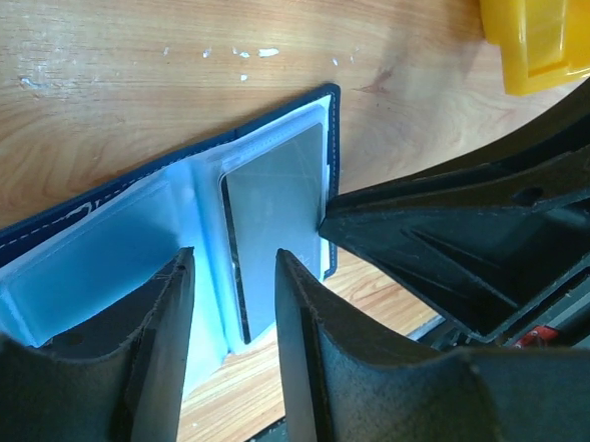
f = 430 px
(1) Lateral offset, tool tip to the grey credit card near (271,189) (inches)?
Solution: Right 0.6 in
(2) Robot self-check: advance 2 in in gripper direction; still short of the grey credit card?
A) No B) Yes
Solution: A) No
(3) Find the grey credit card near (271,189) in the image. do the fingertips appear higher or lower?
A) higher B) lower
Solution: B) lower
